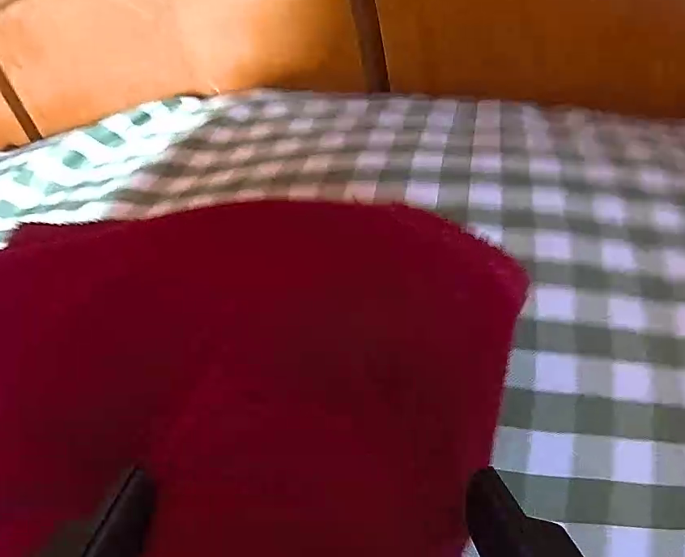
- From this vantage point, how far off is the surface at x=276, y=170 in inches?
- 10.1 inches
- From this vantage point, how far off is the red garment located at x=192, y=374 in inches?
- 5.0 inches
- From this vantage point, how far off is the surface at x=464, y=92 in inches?
- 13.1 inches
- From this vantage point, how far off is the surface at x=414, y=510 in inches?
- 4.0 inches
- From this vantage point, how far off is the surface at x=357, y=363 in inches?
- 4.9 inches
- From this vantage point, how far off is the surface at x=61, y=508 in inches?
- 4.2 inches
